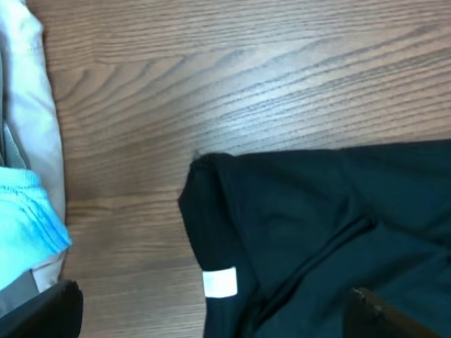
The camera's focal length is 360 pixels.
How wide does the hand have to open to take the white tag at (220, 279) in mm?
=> 31
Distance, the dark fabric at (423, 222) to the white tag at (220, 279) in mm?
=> 203
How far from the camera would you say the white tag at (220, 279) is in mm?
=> 341
